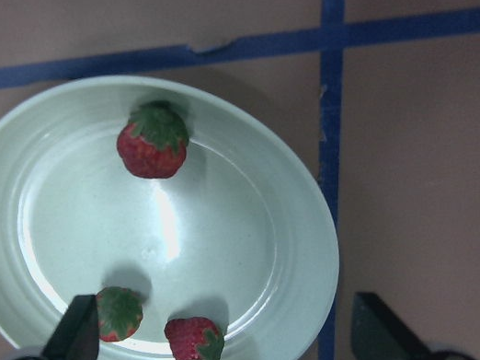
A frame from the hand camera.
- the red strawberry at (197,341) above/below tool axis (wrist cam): Down by 5.7 centimeters
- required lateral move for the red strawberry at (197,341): Left
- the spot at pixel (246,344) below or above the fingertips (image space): Below
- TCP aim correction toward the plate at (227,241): Right by 0.5 centimeters, then up by 0.2 centimeters
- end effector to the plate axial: 7.3 centimeters
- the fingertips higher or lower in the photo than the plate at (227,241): Lower
